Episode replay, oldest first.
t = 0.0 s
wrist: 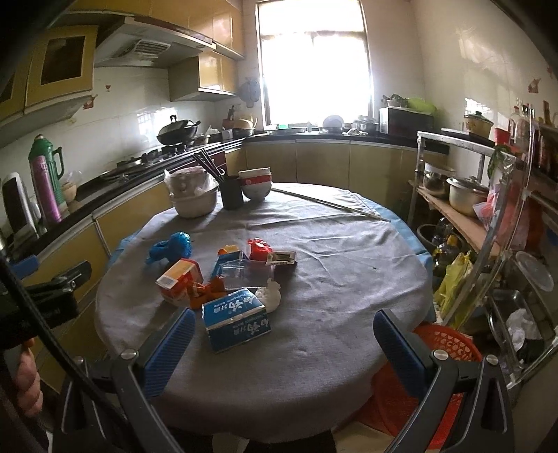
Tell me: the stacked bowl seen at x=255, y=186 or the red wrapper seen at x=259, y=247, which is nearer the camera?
the red wrapper

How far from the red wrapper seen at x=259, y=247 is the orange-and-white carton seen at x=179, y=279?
16.2 centimeters

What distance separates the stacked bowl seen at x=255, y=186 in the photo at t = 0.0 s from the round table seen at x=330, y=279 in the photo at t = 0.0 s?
44.3 centimeters

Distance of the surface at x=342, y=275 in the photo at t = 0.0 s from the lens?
39.6 centimeters

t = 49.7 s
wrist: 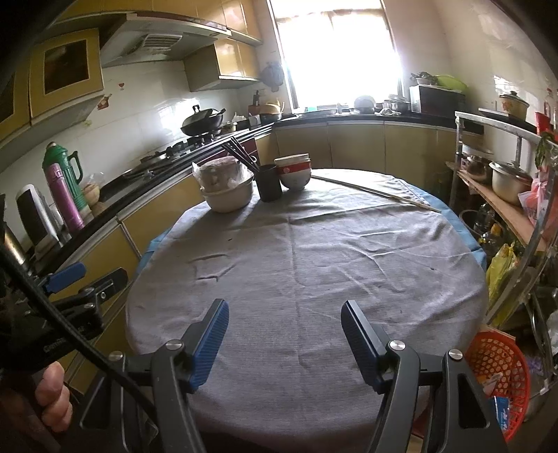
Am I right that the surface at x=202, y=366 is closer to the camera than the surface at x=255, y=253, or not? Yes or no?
yes

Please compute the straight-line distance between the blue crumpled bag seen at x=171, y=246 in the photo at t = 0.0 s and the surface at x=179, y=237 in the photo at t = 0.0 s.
2.6 centimeters

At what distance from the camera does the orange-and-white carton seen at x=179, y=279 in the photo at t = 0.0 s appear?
33.9 centimeters

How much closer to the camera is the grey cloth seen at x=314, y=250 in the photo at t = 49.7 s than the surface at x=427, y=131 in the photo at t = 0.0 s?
90.5 centimeters

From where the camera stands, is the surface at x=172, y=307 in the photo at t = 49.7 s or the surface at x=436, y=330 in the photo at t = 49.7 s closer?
the surface at x=436, y=330 in the photo at t = 49.7 s

